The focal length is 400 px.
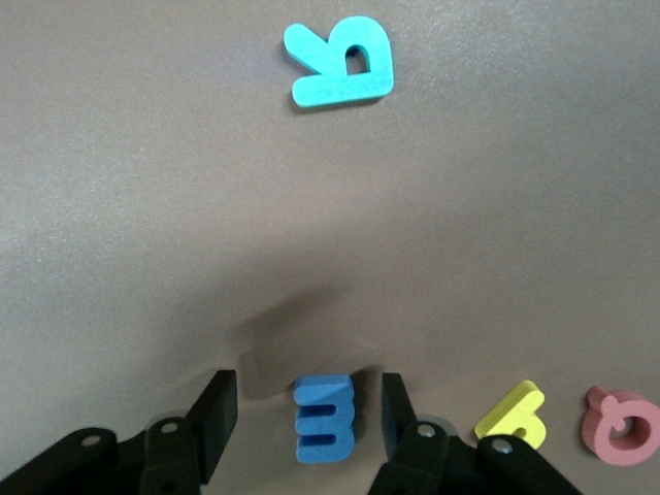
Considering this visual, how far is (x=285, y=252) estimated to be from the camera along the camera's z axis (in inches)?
5.96

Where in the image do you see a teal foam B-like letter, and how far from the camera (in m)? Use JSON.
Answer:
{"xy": [342, 61], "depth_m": 0.131}

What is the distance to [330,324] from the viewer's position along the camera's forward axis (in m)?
0.159

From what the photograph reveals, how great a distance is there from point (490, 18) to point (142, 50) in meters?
0.119

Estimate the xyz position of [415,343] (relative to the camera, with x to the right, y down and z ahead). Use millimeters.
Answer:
(34, 38, 164)

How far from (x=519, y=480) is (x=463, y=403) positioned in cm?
8.2

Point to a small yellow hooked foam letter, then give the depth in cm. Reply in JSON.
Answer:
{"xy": [510, 415], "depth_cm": 16.6}

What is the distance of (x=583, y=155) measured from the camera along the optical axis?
0.151 meters

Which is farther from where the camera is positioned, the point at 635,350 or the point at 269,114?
the point at 635,350

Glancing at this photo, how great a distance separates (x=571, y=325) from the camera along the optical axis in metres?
0.167

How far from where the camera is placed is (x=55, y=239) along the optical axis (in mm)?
144

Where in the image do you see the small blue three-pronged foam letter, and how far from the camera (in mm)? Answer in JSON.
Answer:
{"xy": [325, 419], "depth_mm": 161}

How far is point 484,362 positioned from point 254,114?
0.135 metres

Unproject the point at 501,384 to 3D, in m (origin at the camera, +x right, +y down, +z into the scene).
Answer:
(0.072, 0.057, 0.171)

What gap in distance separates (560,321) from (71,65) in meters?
0.207

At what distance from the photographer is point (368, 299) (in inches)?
6.22

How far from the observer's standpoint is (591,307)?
0.544ft

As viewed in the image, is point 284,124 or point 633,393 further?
point 633,393

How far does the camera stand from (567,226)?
0.157 m

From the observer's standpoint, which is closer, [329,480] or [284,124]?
[284,124]
